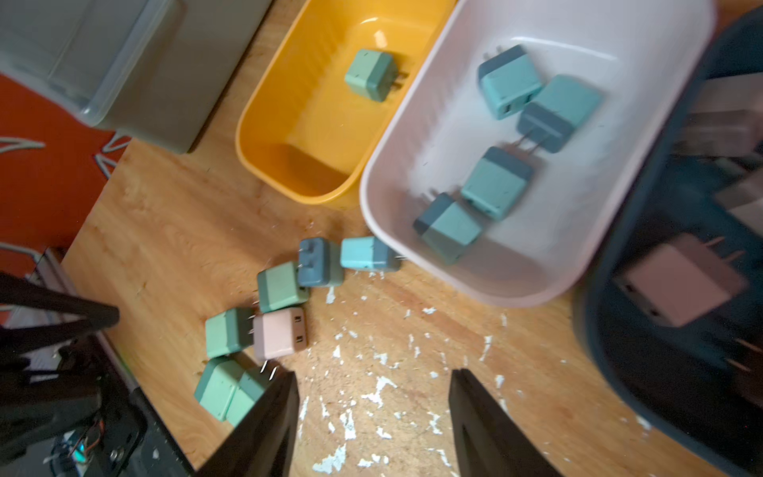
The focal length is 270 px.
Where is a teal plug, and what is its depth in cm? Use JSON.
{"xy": [372, 75], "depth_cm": 28.5}
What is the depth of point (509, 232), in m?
0.234
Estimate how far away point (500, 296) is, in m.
0.170
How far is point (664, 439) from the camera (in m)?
0.177
